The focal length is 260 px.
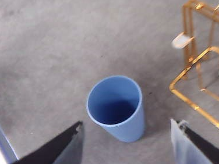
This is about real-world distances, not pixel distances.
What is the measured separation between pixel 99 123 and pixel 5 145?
0.242 meters

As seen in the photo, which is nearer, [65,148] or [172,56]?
[65,148]

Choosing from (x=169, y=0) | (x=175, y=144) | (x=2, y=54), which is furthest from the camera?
(x=2, y=54)

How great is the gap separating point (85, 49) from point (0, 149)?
0.259 meters

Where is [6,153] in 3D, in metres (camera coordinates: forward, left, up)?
(0.503, 0.186, -0.130)

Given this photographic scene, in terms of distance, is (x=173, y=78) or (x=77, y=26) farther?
(x=77, y=26)

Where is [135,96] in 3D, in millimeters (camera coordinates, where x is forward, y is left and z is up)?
(420, -42, -23)

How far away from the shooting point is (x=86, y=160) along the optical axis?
17.83 inches

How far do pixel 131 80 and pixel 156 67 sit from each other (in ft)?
0.467

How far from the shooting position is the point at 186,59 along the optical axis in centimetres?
46.7

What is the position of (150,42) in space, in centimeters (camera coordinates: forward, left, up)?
(55.0, -8.7, 8.4)

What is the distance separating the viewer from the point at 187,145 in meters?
0.110

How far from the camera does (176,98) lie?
46.9 centimetres

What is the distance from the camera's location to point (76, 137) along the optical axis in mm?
114

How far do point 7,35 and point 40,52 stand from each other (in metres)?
0.118

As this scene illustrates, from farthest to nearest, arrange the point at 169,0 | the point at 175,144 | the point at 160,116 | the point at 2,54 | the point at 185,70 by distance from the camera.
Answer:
1. the point at 2,54
2. the point at 169,0
3. the point at 185,70
4. the point at 160,116
5. the point at 175,144

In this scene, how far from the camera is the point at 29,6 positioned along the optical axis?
2.348 feet

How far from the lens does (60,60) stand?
58.8 cm

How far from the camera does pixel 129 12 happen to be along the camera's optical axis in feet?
2.010

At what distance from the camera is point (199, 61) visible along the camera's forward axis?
1.628 feet

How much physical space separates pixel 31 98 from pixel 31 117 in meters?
0.044

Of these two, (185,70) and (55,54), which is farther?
(55,54)

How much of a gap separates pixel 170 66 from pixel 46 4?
0.386m
